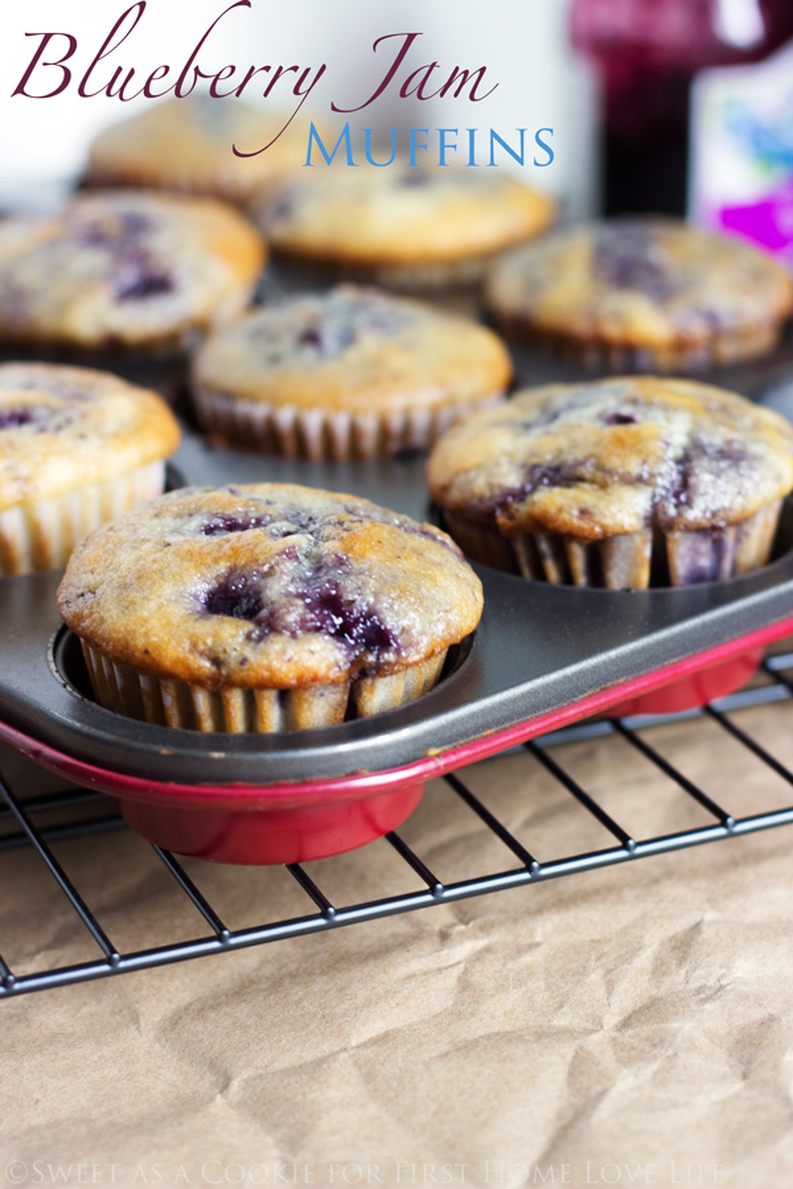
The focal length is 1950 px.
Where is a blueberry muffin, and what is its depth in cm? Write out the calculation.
Pixel: (264, 607)
Opposite edges: (62, 614), (479, 603)
Size in pixels = √((479 - 62)² + (614 - 603)²) = 417 px
Actual size ≈ 7.5 cm
Depth = focal length × actual size / size in pixels = 1950 × 7.5 / 417 = 35.1 cm
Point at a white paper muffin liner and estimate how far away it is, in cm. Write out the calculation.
Pixel: (253, 703)
Opposite edges: (97, 698), (424, 692)
Size in pixels = √((424 - 97)² + (698 - 692)²) = 327 px
Actual size ≈ 5.8 cm
Depth = focal length × actual size / size in pixels = 1950 × 5.8 / 327 = 34.6 cm
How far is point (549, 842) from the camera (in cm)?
40.6
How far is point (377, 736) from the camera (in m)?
0.336
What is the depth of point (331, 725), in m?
0.343
